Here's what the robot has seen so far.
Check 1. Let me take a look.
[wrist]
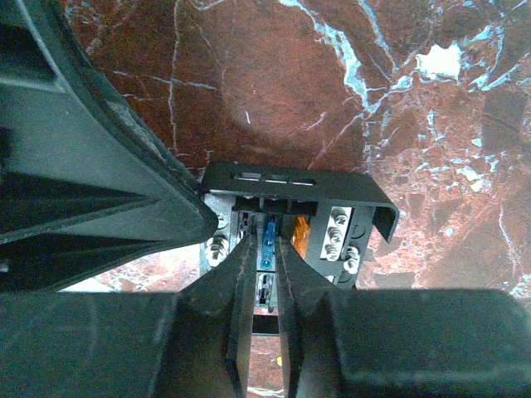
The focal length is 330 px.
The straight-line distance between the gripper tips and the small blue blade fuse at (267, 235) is 0.6 cm.
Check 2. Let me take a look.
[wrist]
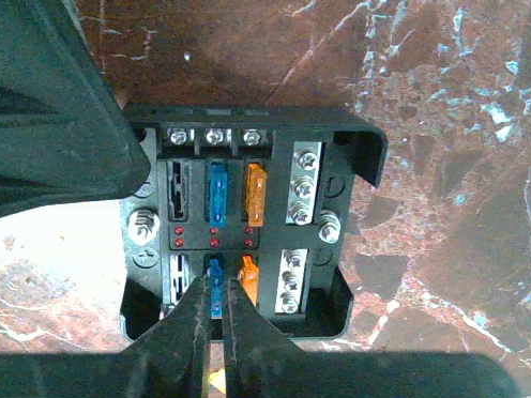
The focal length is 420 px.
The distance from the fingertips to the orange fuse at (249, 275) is 1.6 cm.
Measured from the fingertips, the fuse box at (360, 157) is 6.9 cm away.
